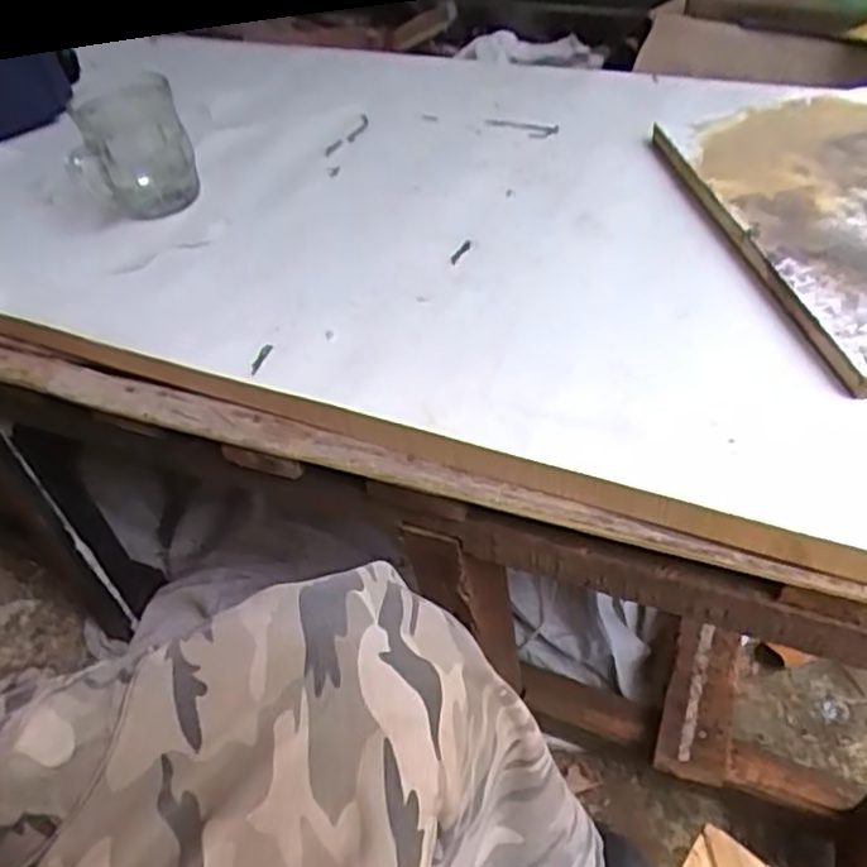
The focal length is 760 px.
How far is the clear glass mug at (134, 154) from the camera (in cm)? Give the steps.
Edges: (133, 73), (134, 219)
True size: about 11.3 cm
Size in the image = sqrt((134 - 133)^2 + (219 - 73)^2) = 146 px
Distance = focal length * true size / size in the image = 760 * 11.3 / 146 = 58.8 cm
